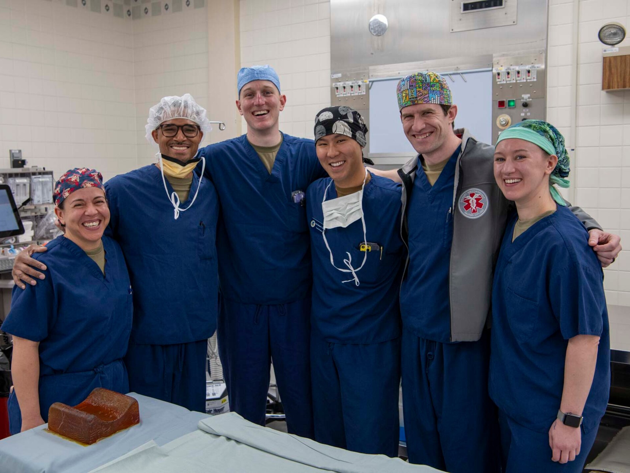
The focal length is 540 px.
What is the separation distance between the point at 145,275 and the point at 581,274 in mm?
1526

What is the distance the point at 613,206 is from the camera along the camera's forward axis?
390cm

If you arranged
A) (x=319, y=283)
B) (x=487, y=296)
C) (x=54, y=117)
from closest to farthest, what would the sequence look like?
(x=487, y=296)
(x=319, y=283)
(x=54, y=117)

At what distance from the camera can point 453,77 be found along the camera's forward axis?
4293mm

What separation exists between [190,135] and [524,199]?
133cm

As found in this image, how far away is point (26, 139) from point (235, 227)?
146 inches

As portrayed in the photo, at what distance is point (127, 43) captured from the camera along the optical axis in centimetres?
599

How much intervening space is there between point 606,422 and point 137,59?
562 centimetres

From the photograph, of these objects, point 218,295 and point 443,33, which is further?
point 443,33

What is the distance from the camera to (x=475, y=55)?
13.8 ft

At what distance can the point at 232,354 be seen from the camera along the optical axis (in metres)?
2.42

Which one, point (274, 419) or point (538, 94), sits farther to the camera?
point (538, 94)

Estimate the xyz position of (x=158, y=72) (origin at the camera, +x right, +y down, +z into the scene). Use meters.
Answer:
(-1.72, -1.80, 5.91)

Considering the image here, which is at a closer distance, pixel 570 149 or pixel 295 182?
pixel 295 182

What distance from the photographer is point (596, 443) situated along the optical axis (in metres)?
2.89

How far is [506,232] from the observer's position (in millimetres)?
1800

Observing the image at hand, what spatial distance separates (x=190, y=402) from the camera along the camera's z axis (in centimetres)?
221

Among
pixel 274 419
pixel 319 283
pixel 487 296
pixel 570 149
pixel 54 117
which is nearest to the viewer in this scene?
pixel 487 296

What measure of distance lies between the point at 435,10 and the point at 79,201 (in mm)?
3520

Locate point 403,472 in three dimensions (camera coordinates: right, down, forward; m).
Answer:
(0.20, 0.54, 1.23)

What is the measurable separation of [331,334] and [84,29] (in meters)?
4.85

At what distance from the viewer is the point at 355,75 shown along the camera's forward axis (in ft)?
15.5

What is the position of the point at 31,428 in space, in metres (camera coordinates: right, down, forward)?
(-0.91, 0.61, 1.71)
